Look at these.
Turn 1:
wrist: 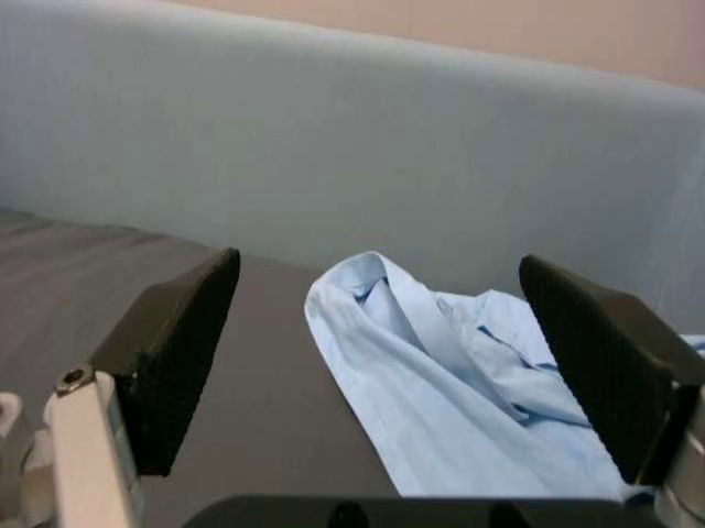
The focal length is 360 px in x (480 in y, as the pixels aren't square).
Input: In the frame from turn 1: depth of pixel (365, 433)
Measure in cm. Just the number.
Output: 39.6
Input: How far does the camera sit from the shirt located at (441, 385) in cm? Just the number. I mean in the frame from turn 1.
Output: 41.6
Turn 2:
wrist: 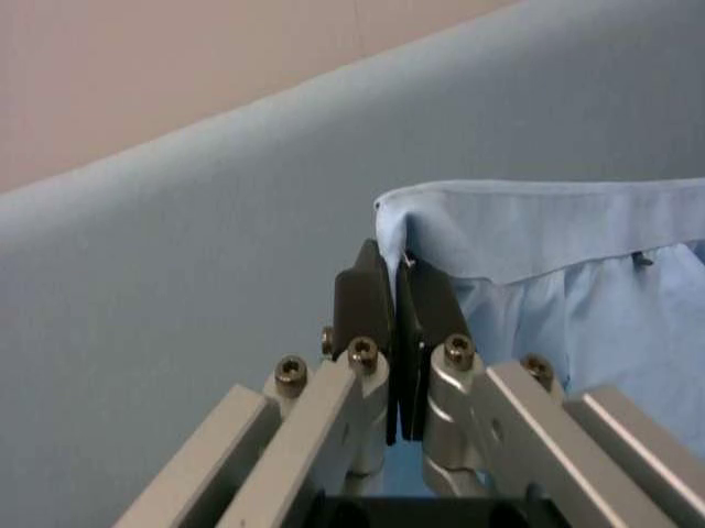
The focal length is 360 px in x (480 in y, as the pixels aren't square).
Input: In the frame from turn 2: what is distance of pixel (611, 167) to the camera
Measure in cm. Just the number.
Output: 44.1
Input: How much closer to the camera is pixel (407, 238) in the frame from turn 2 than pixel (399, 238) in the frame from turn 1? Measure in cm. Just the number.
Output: 64.1
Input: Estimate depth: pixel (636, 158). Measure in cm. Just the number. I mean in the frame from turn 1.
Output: 69.2
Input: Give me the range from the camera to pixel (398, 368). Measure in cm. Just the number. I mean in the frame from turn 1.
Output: 43.8
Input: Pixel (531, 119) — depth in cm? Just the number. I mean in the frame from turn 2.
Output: 41.6
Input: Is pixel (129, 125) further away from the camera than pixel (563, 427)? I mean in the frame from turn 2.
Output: Yes.
